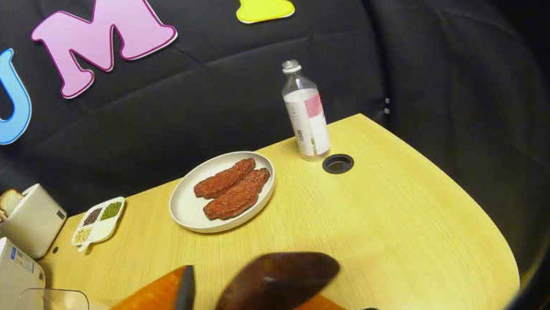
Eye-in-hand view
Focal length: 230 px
- farther item, the spot at pixel column 56, row 281 vs the spot at pixel column 144, row 12: The spot at pixel column 144, row 12.
- the spot at pixel column 295, row 51 depth value: 568 millimeters.
- the spot at pixel column 236, row 86 observed depth: 552 millimeters.
- estimated depth of the spot at pixel column 238, row 97: 566 millimeters.
- depth of the spot at pixel column 257, row 22: 501 millimeters.
- the spot at pixel column 299, row 24 depth estimate: 541 millimeters.
- the spot at pixel column 299, row 24 distance from the spot at pixel column 238, row 97: 299 millimeters.
